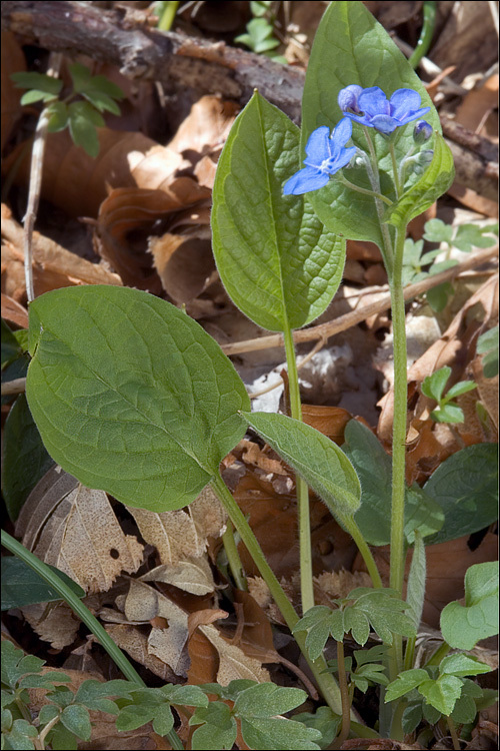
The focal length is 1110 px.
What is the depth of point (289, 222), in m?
0.188
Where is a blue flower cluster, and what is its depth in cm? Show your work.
Location: (336, 142)
Edges: (283, 187), (412, 89)
Span in the image = √((412 − 283)² + (187 − 89)²) = 162 px
True span ≈ 2.4 cm
Depth = focal length × true span / span in the image = 1110 × 2.4 / 162 = 16.4 cm
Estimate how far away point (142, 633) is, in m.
0.189
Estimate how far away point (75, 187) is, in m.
0.282
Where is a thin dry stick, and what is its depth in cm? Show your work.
Location: (360, 311)
Edges: (230, 355), (496, 253)
Span in the image = √((496 − 230)² + (355 − 253)²) = 285 px
True span ≈ 6.2 cm
Depth = focal length × true span / span in the image = 1110 × 6.2 / 285 = 24.1 cm
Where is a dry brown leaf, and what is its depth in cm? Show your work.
Location: (77, 532)
Edges: (32, 491), (131, 572)
Span in the image = √((131 − 32)² + (572 − 491)²) = 128 px
True span ≈ 2.2 cm
Depth = focal length × true span / span in the image = 1110 × 2.2 / 128 = 19.1 cm
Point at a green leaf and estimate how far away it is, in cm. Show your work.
Location: (270, 225)
Edges: (248, 103), (292, 327)
Span in the image = √((292 − 248)² + (327 − 103)²) = 228 px
True span ≈ 3.8 cm
Depth = focal length × true span / span in the image = 1110 × 3.8 / 228 = 18.5 cm
